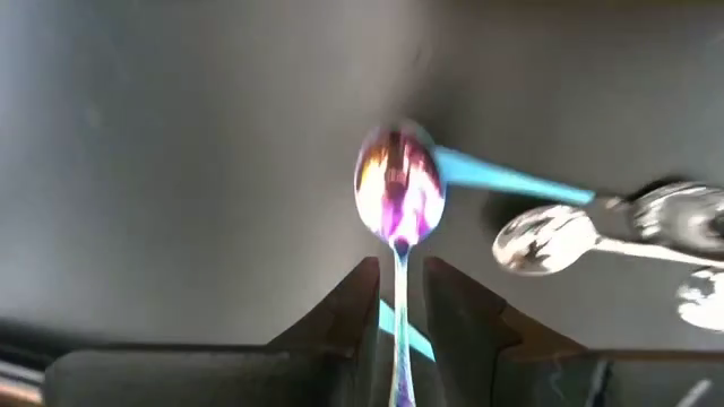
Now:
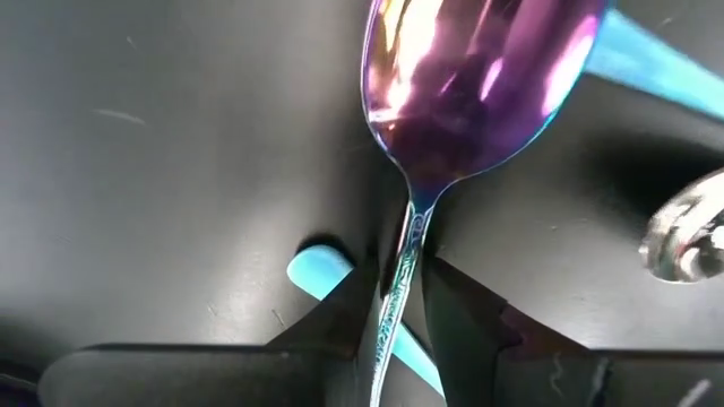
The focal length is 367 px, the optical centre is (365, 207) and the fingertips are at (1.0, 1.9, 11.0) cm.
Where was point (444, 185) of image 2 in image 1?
[409, 245]
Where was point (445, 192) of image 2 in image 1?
[411, 248]
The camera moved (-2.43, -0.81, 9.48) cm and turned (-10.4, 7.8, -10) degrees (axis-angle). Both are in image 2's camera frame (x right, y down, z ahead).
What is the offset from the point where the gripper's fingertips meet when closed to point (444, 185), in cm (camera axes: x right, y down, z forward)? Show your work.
In image 1: (409, 245)
Lens distortion: small
With the camera's turn undone = (409, 245) rotated by (10.4, -7.8, 10) degrees = (357, 181)
Parallax in x = 357 - 444 = -87 px
Pixels from centre = 357 - 365 = -8 px
Depth = (focal length * move right - pixels from centre * move ahead) / parallax = (367 * (-2.43) - (-8) * 9.48) / (-87) = (-891.81 - (-75.84)) / (-87) = -815.97 / (-87) = 9.4 cm
Right of the camera = (x - centre x) * depth / focal length = (444 - 365) * 9.4 / 367 = 2.0 cm
Down from the camera = (y - centre y) * depth / focal length = (185 - 207) * 9.4 / 367 = -0.6 cm
Offset = (right, down, depth) - fingertips = (2.0, -0.6, 9.4) - (1.0, 1.9, 11.0) = (1.0, -2.5, -1.6) cm
Between the fingers? no
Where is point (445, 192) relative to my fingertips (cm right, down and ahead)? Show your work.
In image 1: (411, 248)
Lens distortion: small
With the camera's turn undone = (411, 248) rotated by (10.4, -7.8, 10) degrees = (359, 184)
Parallax in x = 359 - 445 = -86 px
Pixels from centre = 359 - 365 = -6 px
Depth = (focal length * move right - pixels from centre * move ahead) / parallax = (367 * (-2.43) - (-6) * 9.48) / (-86) = (-891.81 - (-56.88)) / (-86) = -834.93 / (-86) = 9.7 cm
Right of the camera = (x - centre x) * depth / focal length = (445 - 365) * 9.7 / 367 = 2.1 cm
Down from the camera = (y - centre y) * depth / focal length = (192 - 207) * 9.7 / 367 = -0.4 cm
Offset = (right, down, depth) - fingertips = (2.1, -0.4, 9.7) - (1.0, 1.9, 11.0) = (1.1, -2.3, -1.3) cm
Between the fingers? no
